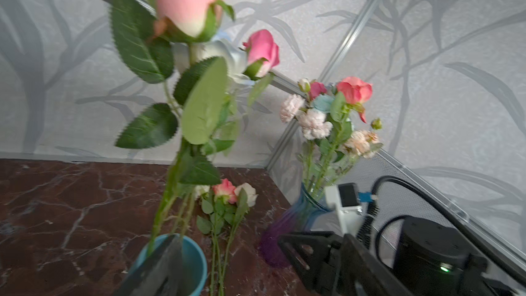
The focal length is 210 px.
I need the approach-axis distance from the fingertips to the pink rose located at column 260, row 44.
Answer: About 0.218 m
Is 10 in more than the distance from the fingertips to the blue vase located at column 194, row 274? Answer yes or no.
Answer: Yes
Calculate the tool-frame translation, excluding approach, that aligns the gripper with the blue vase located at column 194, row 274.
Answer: 0.074 m to the left, 0.160 m down
